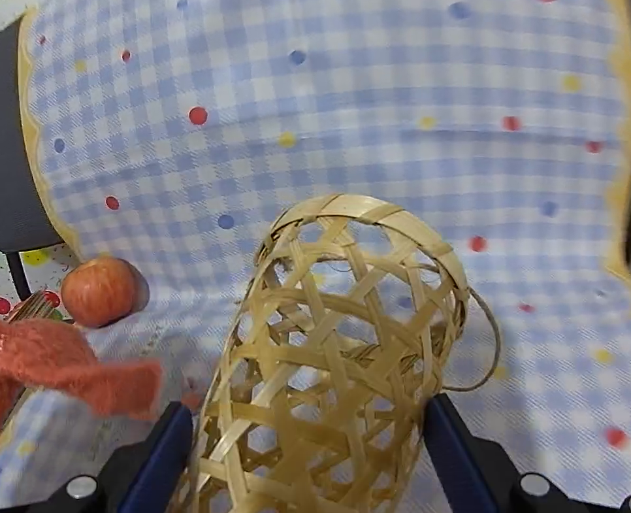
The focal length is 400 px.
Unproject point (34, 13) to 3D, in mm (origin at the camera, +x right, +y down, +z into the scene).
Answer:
(-291, -274, 294)

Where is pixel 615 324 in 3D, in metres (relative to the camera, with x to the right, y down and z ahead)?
(0.241, 0.046, 0.254)

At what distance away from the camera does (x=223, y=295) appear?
38.2 centimetres

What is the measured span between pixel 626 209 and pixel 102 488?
0.427 meters

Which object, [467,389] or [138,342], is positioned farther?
[138,342]

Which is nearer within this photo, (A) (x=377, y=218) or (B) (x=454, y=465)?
(B) (x=454, y=465)

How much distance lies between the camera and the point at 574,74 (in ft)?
0.849

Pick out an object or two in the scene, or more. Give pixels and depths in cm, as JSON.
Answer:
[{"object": "checked cloth", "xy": [372, 95], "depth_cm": 29.4}, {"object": "woven bamboo basket", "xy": [307, 421], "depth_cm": 9.5}]

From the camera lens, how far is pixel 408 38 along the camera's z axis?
0.899 ft

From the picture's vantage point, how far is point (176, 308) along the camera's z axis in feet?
1.227

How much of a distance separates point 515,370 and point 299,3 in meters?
0.311

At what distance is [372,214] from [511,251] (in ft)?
0.877

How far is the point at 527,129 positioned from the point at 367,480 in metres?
0.304

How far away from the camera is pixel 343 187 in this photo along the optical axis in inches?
12.83

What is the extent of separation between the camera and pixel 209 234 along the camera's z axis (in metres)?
0.356

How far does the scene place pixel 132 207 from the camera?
0.352 m

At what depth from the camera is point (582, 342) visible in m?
0.250

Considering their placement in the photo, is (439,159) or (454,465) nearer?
(454,465)
